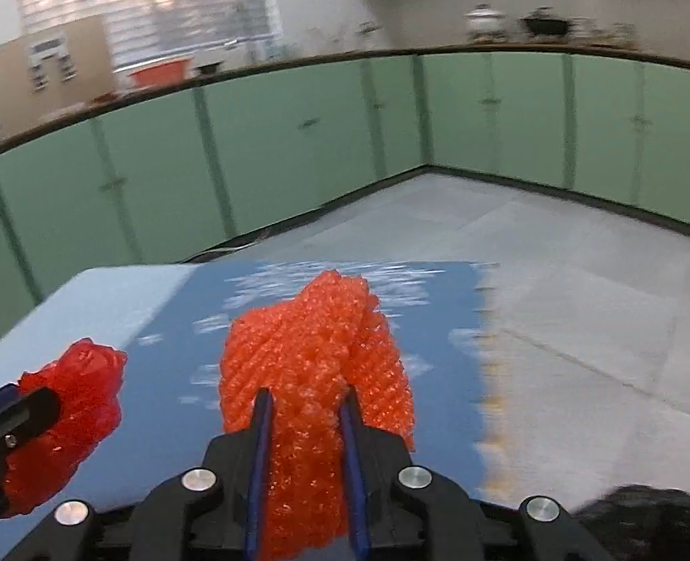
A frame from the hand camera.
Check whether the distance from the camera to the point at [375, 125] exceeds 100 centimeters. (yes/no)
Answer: Yes.
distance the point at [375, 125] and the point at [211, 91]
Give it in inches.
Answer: 38 inches.
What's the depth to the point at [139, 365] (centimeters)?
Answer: 35 centimeters.
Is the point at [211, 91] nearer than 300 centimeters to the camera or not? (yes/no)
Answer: Yes.
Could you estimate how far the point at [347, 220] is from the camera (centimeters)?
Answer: 205 centimeters.
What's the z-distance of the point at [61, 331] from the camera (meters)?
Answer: 0.42 meters.
